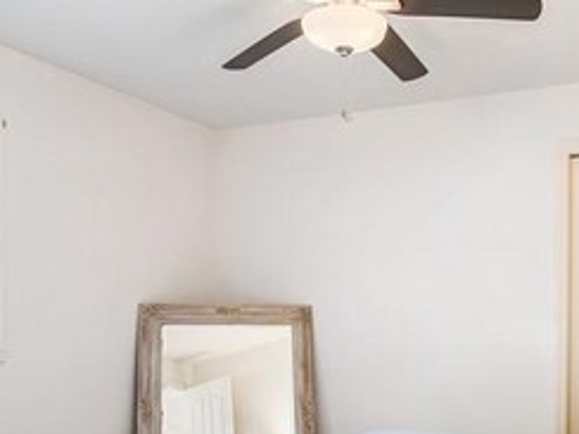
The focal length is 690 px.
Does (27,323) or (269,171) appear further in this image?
(269,171)

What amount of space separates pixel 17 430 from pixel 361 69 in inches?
96.9

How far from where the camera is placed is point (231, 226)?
15.6ft

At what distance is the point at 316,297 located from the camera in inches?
171

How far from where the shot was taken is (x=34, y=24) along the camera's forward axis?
330cm

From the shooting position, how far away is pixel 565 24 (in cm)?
297

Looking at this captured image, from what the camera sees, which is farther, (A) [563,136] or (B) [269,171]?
(B) [269,171]

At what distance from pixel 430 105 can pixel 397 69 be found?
148 cm

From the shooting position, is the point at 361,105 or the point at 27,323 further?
the point at 361,105

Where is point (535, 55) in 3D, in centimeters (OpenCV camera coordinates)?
(119, -76, 332)

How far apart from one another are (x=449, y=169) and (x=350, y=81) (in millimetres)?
763

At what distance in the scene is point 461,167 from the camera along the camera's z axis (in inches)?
156

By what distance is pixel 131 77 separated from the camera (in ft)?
12.8

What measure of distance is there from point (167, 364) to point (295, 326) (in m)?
0.79

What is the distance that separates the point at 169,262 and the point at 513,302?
2122 millimetres

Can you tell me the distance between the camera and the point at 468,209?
3.90 m

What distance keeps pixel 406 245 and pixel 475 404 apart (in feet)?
3.35

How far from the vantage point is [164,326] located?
4126mm

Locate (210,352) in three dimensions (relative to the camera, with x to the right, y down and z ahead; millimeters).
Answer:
(-464, 827, 4164)

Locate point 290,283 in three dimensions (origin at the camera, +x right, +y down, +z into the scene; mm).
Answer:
(23, 443, 4467)

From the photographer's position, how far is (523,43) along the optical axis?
3.19m
